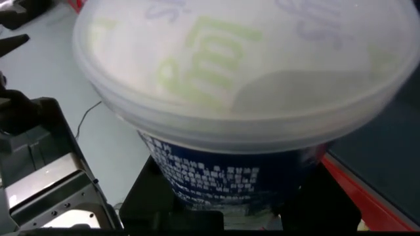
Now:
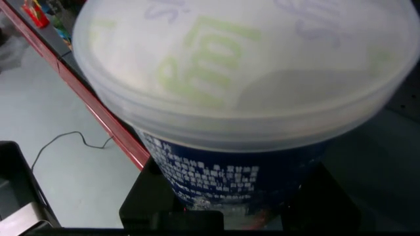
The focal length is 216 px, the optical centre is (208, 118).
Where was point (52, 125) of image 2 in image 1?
[94, 90]
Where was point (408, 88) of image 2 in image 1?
out of view
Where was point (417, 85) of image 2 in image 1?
out of view
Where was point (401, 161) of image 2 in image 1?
out of view
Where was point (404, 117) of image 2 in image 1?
out of view
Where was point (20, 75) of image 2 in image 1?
[64, 41]
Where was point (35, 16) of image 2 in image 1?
out of view
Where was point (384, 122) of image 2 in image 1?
out of view
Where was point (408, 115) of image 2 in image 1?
out of view
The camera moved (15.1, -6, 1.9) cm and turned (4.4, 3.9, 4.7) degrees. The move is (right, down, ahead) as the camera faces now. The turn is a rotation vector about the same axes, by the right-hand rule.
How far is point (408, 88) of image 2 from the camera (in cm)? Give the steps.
In image 1: out of view, so can't triangulate
Estimated depth ~ 27.9 cm
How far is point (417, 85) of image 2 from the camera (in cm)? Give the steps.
In image 1: out of view, so can't triangulate
Estimated depth ~ 27.0 cm
